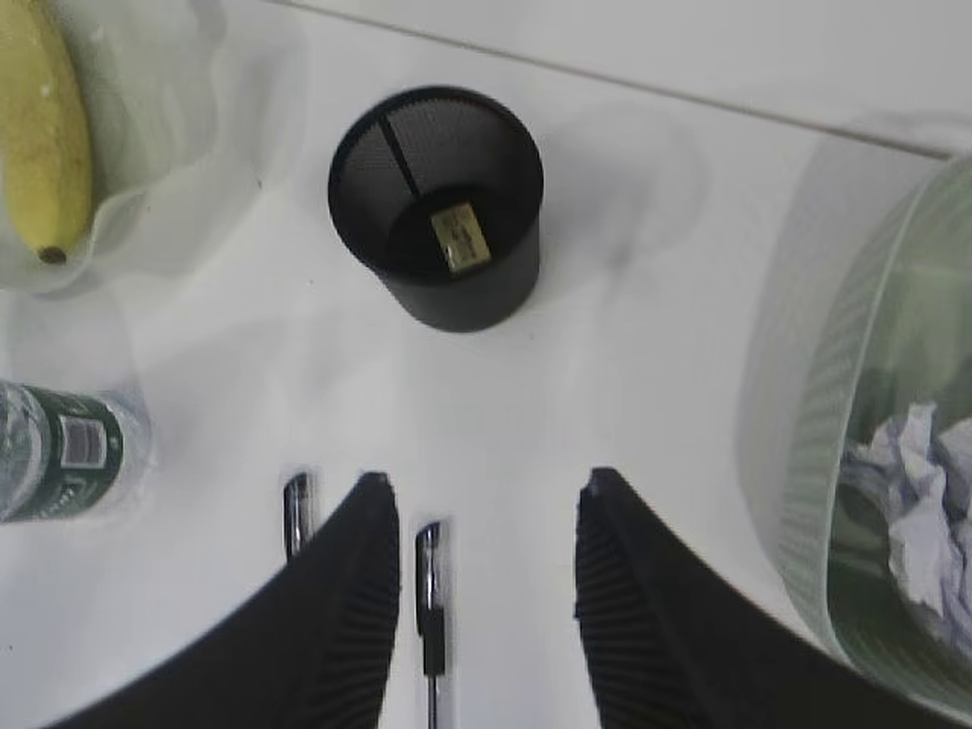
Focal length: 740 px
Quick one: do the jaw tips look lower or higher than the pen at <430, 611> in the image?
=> The jaw tips are higher in the image.
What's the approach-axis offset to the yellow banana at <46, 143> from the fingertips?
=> Roughly 0.286 m.
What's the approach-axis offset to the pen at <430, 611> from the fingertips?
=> Roughly 0.161 m.
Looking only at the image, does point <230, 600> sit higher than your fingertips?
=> No.
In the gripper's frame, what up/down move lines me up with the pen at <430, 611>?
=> Go 0.184 m down.
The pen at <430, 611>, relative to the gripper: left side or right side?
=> Left, as far as I can tell.
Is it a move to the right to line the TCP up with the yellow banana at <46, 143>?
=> No
